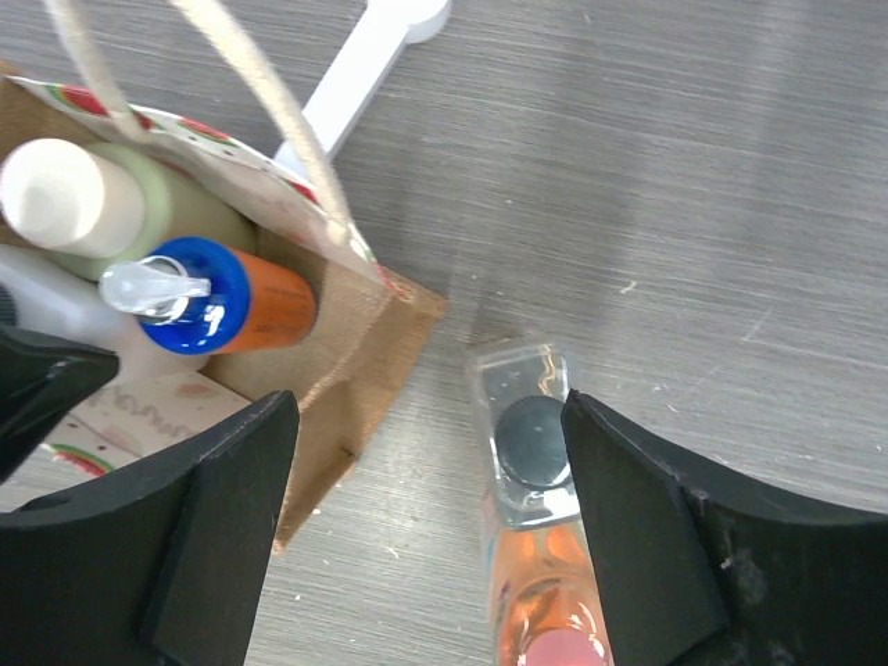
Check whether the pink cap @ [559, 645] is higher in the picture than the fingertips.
no
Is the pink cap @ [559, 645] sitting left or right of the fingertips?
right
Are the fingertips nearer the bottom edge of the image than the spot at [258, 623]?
no
